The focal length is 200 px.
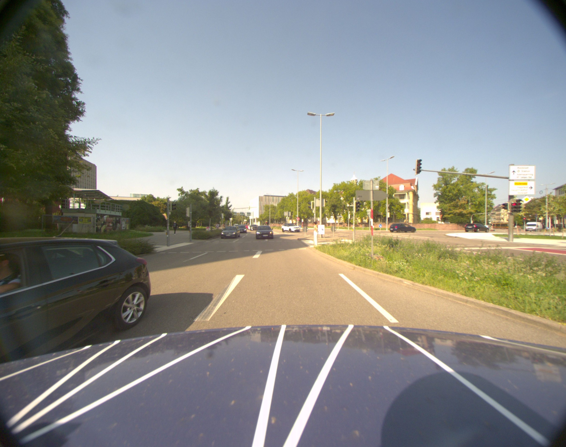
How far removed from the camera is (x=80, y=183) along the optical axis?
13.9 metres

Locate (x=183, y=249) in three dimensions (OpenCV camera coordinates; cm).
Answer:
(-707, 167, 1392)

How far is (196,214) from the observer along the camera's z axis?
1602 inches

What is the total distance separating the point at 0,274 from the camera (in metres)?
1.82

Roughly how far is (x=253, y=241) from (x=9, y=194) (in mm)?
14517

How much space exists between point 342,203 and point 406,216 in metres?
27.3

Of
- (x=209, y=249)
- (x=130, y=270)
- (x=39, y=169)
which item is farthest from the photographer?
(x=209, y=249)

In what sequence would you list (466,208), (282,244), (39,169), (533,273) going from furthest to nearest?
(466,208)
(282,244)
(39,169)
(533,273)

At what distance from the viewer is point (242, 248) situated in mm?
13956

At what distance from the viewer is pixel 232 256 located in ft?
34.5

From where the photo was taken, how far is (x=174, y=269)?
7.79 meters

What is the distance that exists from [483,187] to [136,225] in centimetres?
9637

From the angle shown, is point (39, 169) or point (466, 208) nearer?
point (39, 169)

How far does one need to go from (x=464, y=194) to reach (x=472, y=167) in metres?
10.5

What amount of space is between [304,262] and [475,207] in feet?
274

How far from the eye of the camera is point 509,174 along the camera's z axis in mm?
15751

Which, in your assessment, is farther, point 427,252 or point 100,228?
point 100,228

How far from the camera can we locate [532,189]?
15658 mm

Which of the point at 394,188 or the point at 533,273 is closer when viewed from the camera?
the point at 533,273

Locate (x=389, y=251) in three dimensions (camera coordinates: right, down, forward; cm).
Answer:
(460, 115, 871)

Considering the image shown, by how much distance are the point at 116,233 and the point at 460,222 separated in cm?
8826

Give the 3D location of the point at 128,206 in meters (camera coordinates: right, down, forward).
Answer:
(-30.15, -3.69, 38.46)

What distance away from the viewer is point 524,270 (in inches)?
199
